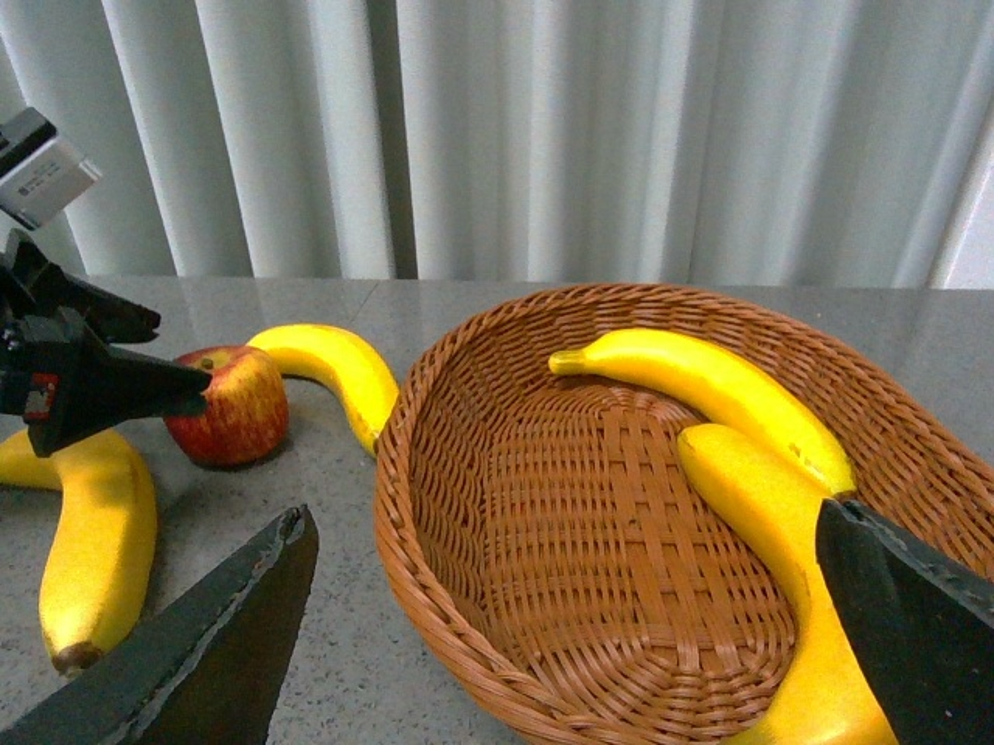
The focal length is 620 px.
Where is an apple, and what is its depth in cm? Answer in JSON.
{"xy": [243, 426], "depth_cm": 35.5}
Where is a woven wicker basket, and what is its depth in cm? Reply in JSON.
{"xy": [592, 604], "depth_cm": 27.1}
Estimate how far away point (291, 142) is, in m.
0.620
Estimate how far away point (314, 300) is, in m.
0.598
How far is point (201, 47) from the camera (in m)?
0.577
